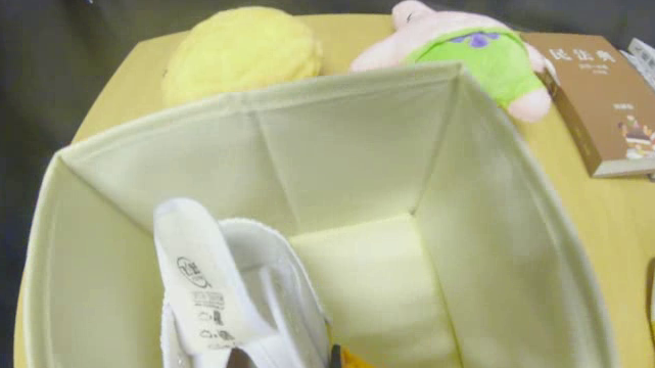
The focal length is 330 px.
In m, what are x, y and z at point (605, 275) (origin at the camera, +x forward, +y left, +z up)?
(0.240, -0.285, -0.093)

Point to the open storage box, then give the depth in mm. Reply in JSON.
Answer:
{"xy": [92, 256], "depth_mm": 130}

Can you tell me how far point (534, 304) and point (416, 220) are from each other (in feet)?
0.484

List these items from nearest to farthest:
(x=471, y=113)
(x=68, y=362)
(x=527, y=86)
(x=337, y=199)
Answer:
(x=68, y=362) → (x=471, y=113) → (x=337, y=199) → (x=527, y=86)

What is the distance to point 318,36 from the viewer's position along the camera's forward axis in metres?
0.462

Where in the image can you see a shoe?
(235, 295)

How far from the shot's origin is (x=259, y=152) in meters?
0.156

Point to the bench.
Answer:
[644,225]

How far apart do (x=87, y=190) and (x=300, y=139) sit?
11.2 cm

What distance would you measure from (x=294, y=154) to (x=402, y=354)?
17.3cm

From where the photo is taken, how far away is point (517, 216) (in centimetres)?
12.0

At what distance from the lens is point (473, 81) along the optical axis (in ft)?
0.429

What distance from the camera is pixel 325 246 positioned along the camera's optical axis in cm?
25.0

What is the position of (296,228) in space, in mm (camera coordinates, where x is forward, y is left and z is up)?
(240, 22, -37)

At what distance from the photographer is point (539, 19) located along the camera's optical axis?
564mm

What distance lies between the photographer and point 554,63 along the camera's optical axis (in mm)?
366

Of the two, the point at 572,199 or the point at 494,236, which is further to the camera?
the point at 572,199

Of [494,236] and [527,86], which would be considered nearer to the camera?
[494,236]

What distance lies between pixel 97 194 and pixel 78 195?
0.63 inches

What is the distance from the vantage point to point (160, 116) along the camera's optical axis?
12.1 centimetres
